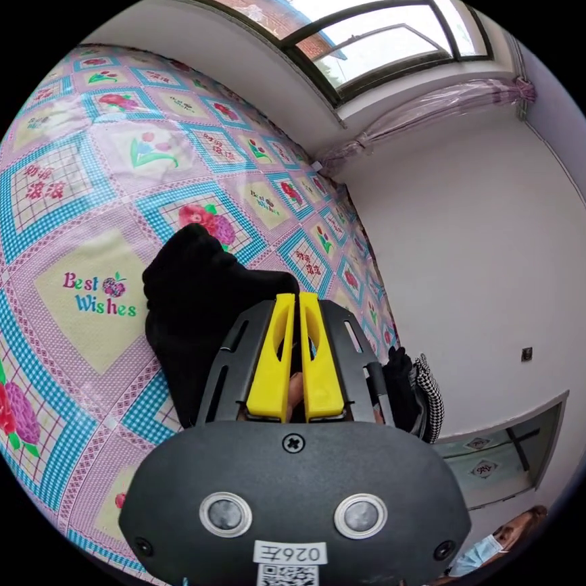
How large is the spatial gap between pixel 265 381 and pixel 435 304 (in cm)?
138.5

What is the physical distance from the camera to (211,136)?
1.553 ft

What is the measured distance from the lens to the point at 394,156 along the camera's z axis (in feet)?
3.972

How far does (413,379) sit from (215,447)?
94.3cm

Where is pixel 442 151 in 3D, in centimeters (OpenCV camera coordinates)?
(116.0, -112.7, 96.1)

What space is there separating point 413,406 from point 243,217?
0.977 meters

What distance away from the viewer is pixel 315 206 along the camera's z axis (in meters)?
0.929

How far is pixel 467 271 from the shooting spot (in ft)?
3.025

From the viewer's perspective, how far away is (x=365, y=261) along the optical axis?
1.321 metres

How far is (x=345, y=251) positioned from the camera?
1035 millimetres

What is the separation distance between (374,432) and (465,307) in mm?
1403

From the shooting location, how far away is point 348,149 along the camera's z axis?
3.696ft

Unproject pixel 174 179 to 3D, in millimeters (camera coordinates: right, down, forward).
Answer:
(-267, -252, 334)

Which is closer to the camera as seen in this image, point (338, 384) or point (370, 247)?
point (338, 384)

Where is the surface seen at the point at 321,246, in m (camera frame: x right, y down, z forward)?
(0.122, -0.202, 0.805)

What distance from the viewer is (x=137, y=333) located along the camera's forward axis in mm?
216

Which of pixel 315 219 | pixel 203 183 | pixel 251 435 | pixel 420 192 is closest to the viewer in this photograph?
pixel 251 435

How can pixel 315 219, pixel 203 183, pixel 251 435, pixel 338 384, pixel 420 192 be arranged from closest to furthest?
pixel 251 435
pixel 338 384
pixel 203 183
pixel 315 219
pixel 420 192

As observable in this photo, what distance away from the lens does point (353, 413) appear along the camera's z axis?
2.32 inches

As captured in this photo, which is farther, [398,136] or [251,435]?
[398,136]

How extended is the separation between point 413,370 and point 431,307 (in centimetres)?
55.4

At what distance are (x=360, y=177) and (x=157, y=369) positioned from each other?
1.828m

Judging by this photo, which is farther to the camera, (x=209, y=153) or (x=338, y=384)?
(x=209, y=153)
